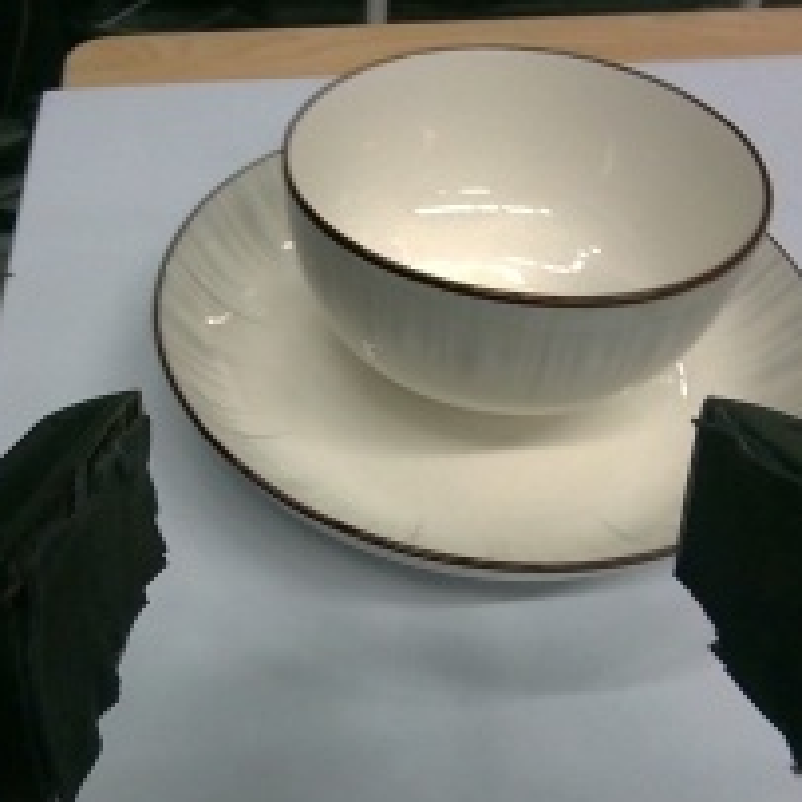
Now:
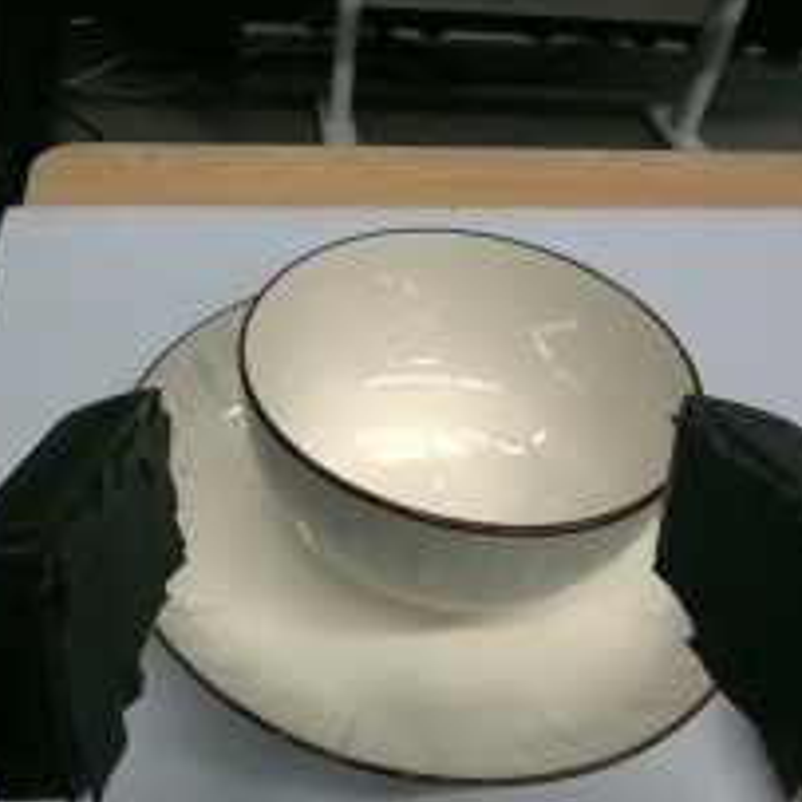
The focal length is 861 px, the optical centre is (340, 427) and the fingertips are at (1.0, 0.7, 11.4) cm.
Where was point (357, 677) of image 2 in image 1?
[420, 492]
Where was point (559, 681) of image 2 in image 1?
[622, 490]
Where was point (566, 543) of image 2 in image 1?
[629, 316]
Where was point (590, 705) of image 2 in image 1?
[653, 509]
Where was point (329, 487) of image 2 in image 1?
[380, 272]
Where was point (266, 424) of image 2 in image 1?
[314, 221]
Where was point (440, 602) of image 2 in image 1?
[500, 406]
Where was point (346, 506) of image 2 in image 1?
[398, 291]
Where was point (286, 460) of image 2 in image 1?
[336, 254]
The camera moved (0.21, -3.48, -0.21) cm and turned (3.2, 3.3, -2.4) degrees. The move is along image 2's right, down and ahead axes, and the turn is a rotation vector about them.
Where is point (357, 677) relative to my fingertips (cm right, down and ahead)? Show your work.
In image 1: (420, 492)
Lens distortion: small
Corrected for the turn = (420, 492) rotated by (-3.2, -3.3, 2.4) degrees = (367, 543)
Parallax in y = 543 - 677 = -134 px
Pixels from centre = 543 - 427 = 116 px
Depth = (focal length * move down - pixels from centre * move ahead) / parallax = (861 * (-3.48) - 116 * (-0.21)) / (-134) = (-2996.28 - (-24.36)) / (-134) = -2971.92 / (-134) = 22.2 cm
Right of the camera = (x - centre x) * depth / focal length = (357 - 340) * 22.2 / 861 = 0.4 cm
Down from the camera = (y - centre y) * depth / focal length = (677 - 427) * 22.2 / 861 = 6.4 cm
From the fingertips = (right, down, depth) - fingertips = (0.4, 6.4, 22.2) - (1.0, 0.7, 11.4) = (-0.6, 5.7, 10.8) cm
If I closed now, would that point be between the fingertips? no
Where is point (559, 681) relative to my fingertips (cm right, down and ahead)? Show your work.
In image 1: (622, 490)
Lens distortion: small
Corrected for the turn = (622, 490) rotated by (-3.2, -3.3, 2.4) degrees = (566, 548)
Parallax in y = 548 - 681 = -133 px
Pixels from centre = 548 - 427 = 121 px
Depth = (focal length * move down - pixels from centre * move ahead) / parallax = (861 * (-3.48) - 121 * (-0.21)) / (-133) = (-2996.28 - (-25.41)) / (-133) = -2970.87 / (-133) = 22.3 cm
Right of the camera = (x - centre x) * depth / focal length = (559 - 340) * 22.3 / 861 = 5.7 cm
Down from the camera = (y - centre y) * depth / focal length = (681 - 427) * 22.3 / 861 = 6.6 cm
From the fingertips = (right, down, depth) - fingertips = (5.7, 6.6, 22.3) - (1.0, 0.7, 11.4) = (4.7, 5.9, 10.9) cm
If I closed now, would that point be between the fingertips? no
